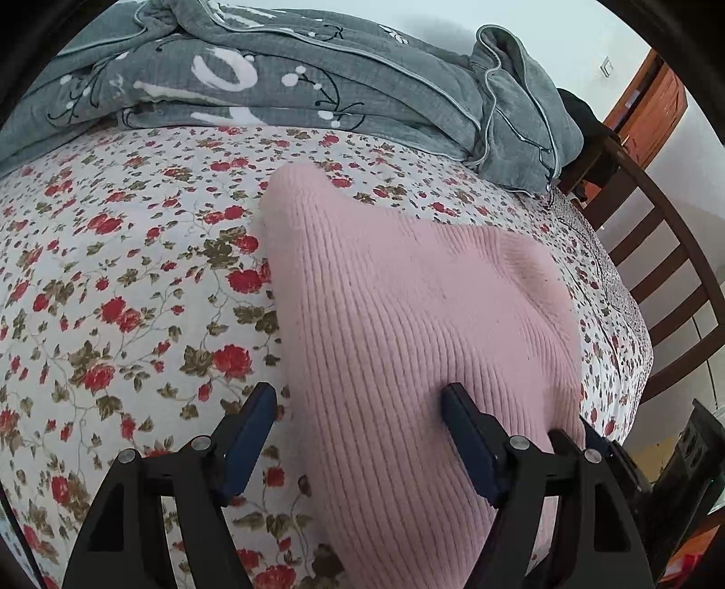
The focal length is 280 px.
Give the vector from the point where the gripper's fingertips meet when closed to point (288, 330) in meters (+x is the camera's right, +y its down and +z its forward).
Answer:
(-0.033, -0.027, 0.001)

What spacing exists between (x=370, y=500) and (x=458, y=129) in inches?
21.14

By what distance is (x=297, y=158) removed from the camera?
0.947 ft

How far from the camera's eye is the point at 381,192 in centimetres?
29.1

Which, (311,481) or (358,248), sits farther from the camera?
(358,248)

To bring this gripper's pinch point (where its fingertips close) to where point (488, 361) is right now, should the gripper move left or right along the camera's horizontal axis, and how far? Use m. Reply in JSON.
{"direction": "right", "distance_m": 0.066}

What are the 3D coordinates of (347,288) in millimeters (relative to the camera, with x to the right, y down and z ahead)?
(-5, -12, 133)

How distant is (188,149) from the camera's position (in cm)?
24.2

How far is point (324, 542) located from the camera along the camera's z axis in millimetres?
101

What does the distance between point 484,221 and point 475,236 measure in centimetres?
17.9

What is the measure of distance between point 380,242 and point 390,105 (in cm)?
34.0

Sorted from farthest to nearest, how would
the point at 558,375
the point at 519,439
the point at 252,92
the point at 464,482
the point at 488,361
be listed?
the point at 252,92, the point at 558,375, the point at 488,361, the point at 464,482, the point at 519,439

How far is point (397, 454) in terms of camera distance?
10.0 cm

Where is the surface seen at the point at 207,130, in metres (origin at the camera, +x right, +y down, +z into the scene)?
(-0.199, -0.244, 0.269)

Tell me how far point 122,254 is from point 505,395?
262mm

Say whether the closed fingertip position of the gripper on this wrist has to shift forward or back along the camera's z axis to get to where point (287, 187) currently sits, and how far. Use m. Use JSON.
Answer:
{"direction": "forward", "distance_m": 0.046}

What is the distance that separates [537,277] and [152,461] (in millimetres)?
241

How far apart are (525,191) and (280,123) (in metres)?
0.53

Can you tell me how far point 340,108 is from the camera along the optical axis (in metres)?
0.33

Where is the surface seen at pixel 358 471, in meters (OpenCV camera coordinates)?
(0.000, 0.062, 0.097)

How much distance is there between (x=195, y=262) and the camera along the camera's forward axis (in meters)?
0.17

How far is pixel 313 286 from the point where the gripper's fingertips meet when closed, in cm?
5.3

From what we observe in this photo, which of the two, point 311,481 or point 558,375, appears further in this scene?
point 558,375

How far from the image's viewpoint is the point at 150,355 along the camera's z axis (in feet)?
0.40

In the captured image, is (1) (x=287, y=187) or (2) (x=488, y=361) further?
(1) (x=287, y=187)

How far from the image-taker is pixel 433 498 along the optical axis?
0.09 meters

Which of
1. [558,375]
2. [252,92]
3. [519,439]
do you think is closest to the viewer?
[519,439]
